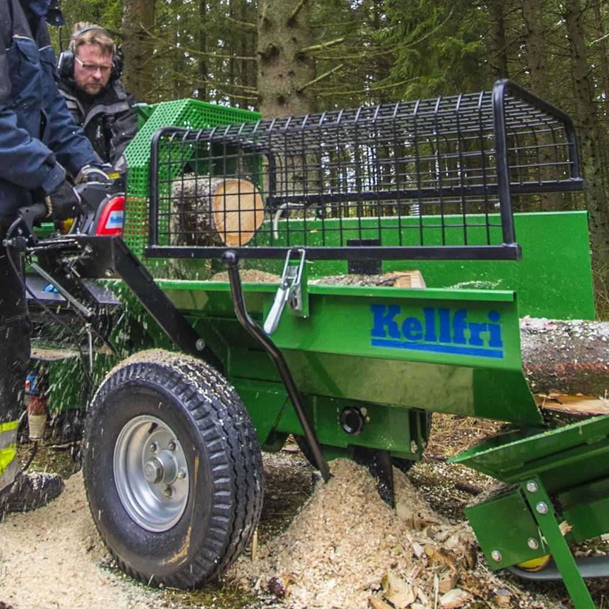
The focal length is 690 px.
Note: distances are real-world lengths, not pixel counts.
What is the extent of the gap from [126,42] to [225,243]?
568 cm

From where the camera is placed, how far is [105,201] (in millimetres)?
2712

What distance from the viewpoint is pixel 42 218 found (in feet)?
8.74

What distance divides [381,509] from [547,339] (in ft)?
2.84

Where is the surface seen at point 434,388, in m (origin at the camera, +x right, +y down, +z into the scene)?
(0.40, 0.26, 2.16)

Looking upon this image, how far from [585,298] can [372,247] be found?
3.71 ft

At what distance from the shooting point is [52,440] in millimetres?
3791

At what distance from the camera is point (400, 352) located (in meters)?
2.14

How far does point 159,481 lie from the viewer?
249 centimetres

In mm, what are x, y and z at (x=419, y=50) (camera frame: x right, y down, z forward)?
(1582, -3512, 9360)

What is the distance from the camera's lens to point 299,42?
5556 millimetres

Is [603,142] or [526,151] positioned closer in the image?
[526,151]

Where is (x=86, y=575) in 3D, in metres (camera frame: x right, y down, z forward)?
(-0.77, 0.95, 2.44)

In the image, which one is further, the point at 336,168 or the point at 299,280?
the point at 336,168

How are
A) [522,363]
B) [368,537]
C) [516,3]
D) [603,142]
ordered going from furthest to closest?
[603,142] > [516,3] > [368,537] > [522,363]

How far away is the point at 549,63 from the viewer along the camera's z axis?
1657 centimetres

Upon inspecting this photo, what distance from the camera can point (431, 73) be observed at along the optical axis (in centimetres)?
934

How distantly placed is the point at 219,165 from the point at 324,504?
5.15 ft

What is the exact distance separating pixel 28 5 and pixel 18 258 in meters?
1.04

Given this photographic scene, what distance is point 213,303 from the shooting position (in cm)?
256

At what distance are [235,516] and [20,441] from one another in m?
2.27

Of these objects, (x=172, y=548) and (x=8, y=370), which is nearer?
(x=172, y=548)

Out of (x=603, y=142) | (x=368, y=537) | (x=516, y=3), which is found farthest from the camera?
(x=603, y=142)
